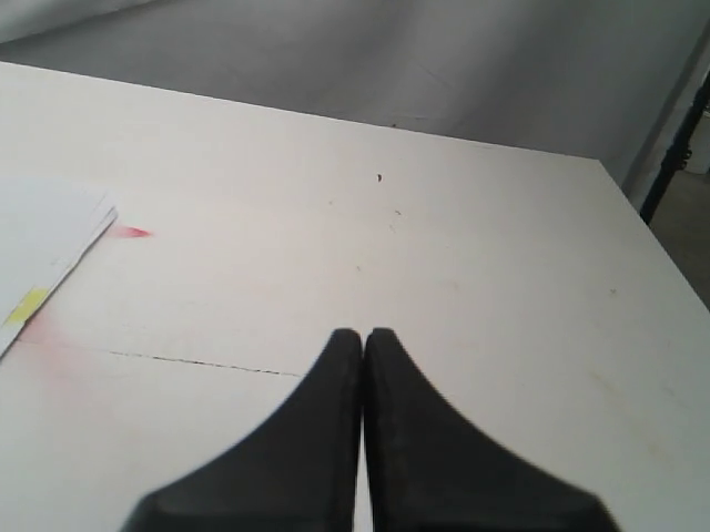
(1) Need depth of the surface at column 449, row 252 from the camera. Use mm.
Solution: 467 millimetres, roughly.
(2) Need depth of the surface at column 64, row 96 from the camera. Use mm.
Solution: 590 millimetres, roughly.
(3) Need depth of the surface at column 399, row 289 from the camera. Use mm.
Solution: 415 millimetres, roughly.
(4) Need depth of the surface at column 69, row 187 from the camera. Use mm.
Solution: 451 millimetres, roughly.
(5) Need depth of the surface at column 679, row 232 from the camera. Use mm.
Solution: 2334 millimetres, roughly.
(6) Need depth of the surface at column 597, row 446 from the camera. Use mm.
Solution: 325 millimetres, roughly.
